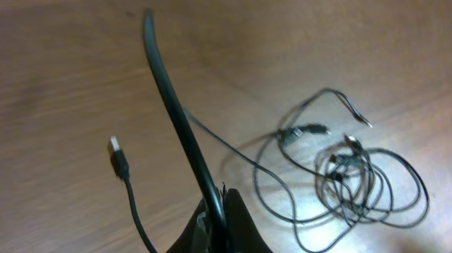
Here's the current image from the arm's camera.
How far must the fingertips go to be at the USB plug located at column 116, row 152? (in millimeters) Approximately 215 millimeters
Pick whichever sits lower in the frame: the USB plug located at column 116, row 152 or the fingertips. The fingertips
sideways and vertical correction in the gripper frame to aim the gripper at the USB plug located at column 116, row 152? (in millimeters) 119 millimeters to the left / 88 millimeters down
